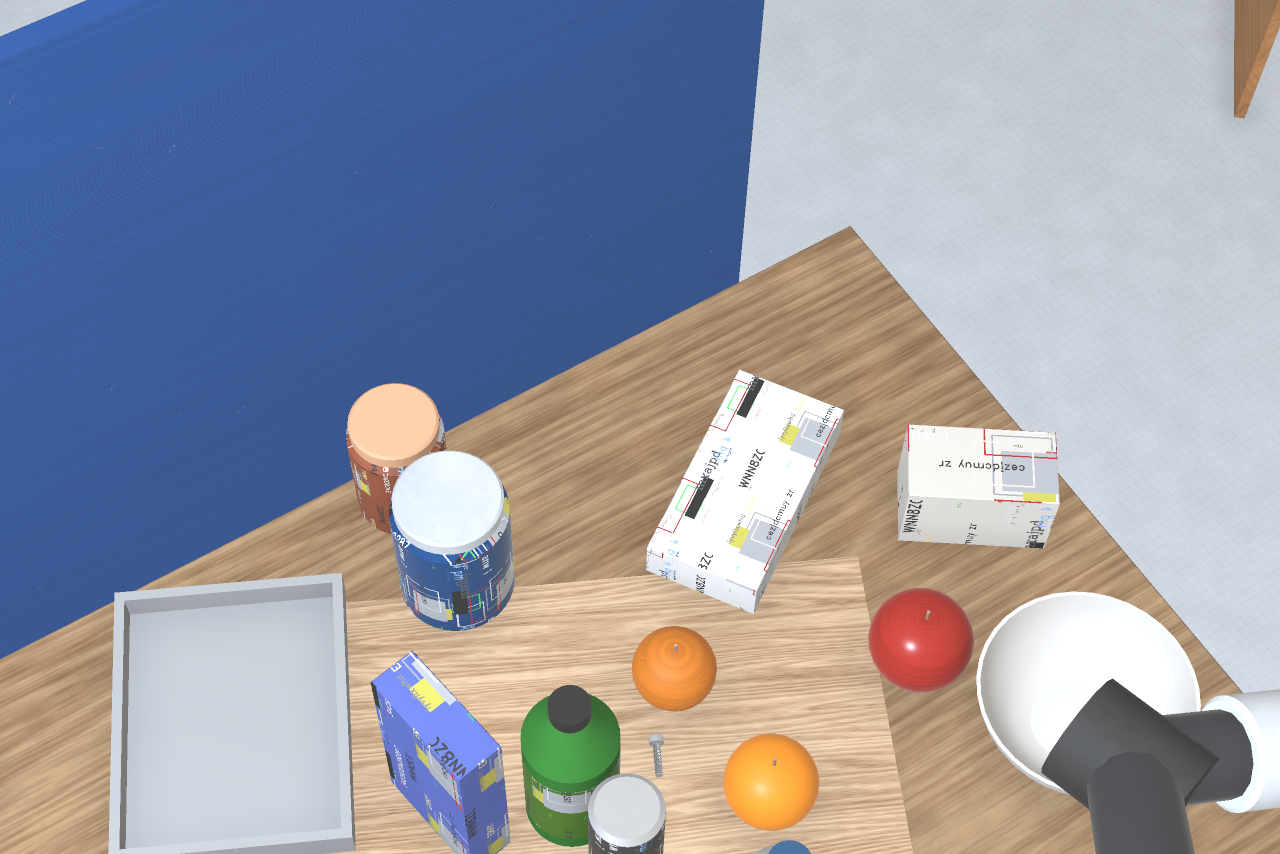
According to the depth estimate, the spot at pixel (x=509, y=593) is 6 feet from the camera.
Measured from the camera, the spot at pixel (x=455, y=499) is 5 feet away.
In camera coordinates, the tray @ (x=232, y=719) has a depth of 5 feet.
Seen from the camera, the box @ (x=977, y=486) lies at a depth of 6 feet.
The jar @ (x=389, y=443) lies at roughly 5 feet from the camera.
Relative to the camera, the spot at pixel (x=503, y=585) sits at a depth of 5 feet.
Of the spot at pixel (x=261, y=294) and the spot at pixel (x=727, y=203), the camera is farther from the spot at pixel (x=727, y=203).
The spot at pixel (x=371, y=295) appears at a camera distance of 6 feet.
